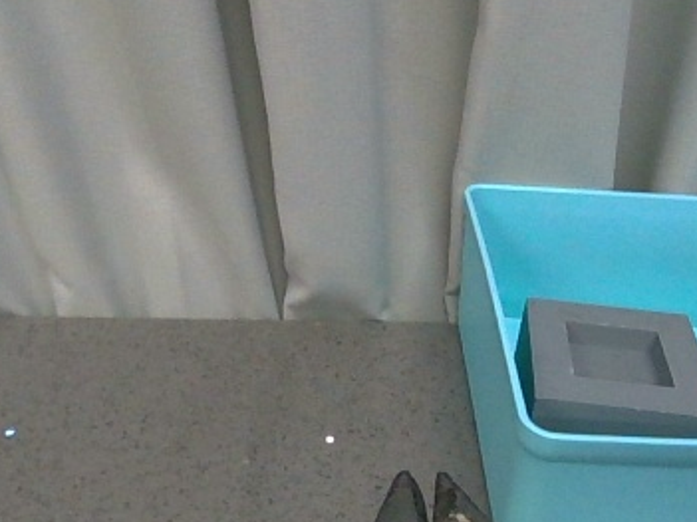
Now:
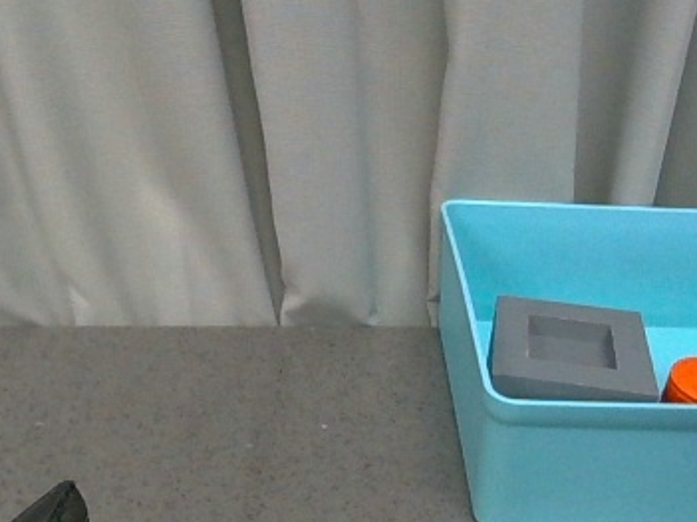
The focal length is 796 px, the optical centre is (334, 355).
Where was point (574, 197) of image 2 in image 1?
[614, 182]
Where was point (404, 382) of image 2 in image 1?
[419, 388]
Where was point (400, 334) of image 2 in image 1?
[414, 331]
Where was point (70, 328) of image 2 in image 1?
[50, 319]
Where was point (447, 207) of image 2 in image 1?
[472, 192]
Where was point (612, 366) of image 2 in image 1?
[666, 382]
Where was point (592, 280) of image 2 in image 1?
[630, 276]
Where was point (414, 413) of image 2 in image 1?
[430, 426]
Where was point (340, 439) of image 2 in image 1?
[347, 455]
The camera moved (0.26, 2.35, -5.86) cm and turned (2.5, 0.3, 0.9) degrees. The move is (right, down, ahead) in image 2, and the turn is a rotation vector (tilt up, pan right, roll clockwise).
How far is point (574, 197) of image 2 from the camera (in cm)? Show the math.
Same point in image 1: (614, 182)
Lens distortion: small
Corrected for the turn = (614, 182) rotated by (-2.5, -0.3, -0.9) degrees = (605, 214)
Disparity in x = 605 - 574 = 31 px
Pixels from centre = 605 - 334 = 271 px
Depth = (focal length * move right - pixels from centre * move ahead) / disparity = (796 * 0.26 - 271 * (-5.86)) / 31 = (206.96 - (-1588.06)) / 31 = 1795.02 / 31 = 57.9 cm
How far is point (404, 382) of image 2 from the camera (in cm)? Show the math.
Same point in image 1: (419, 388)
Lens distortion: small
Corrected for the turn = (419, 388) rotated by (-2.5, -0.3, -0.9) degrees = (416, 422)
Disparity in y = 422 - 382 = 40 px
Pixels from centre = 422 - 355 = 67 px
Depth = (focal length * move down - pixels from centre * move ahead) / disparity = (796 * 2.35 - 67 * (-5.86)) / 40 = (1870.6 - (-392.62)) / 40 = 2263.22 / 40 = 56.6 cm
